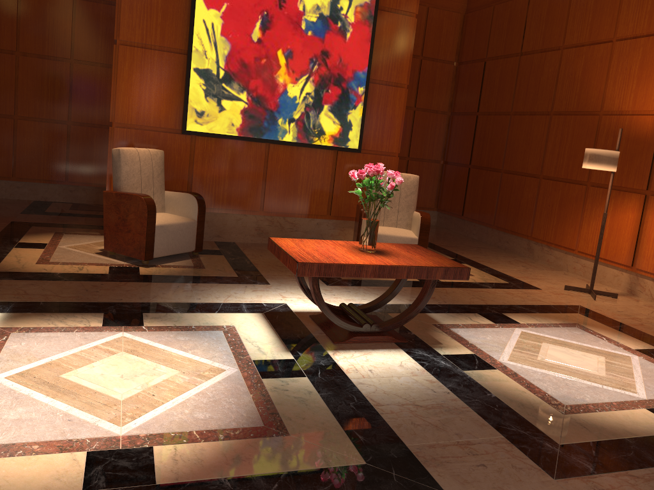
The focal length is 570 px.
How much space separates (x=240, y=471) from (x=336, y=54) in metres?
4.95

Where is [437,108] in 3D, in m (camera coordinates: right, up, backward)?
(1.80, 1.85, -9.21)

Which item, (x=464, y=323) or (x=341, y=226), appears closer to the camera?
(x=464, y=323)

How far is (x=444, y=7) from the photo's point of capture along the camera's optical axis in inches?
353

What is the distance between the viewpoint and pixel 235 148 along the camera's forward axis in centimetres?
607

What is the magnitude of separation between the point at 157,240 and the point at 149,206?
0.33 m

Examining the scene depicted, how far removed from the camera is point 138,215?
4828 millimetres

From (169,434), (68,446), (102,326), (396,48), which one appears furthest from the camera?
(396,48)

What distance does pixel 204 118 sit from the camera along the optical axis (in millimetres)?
5847

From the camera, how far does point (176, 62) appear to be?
5.72 metres

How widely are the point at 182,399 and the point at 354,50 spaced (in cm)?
465

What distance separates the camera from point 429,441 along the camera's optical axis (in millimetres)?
2465

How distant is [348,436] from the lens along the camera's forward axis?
7.98 feet

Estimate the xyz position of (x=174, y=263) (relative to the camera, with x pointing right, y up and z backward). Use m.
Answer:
(-1.37, -0.36, -5.06)

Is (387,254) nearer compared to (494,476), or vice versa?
(494,476)

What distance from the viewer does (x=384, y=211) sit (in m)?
6.16

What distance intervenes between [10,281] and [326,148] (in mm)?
3445

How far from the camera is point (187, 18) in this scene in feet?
18.6

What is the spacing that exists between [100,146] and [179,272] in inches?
145

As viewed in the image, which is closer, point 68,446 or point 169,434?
point 68,446

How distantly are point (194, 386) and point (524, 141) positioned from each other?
611cm

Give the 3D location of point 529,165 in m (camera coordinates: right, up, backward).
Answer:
(2.65, 0.75, -7.42)

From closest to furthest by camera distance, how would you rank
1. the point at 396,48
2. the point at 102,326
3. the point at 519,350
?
the point at 102,326
the point at 519,350
the point at 396,48
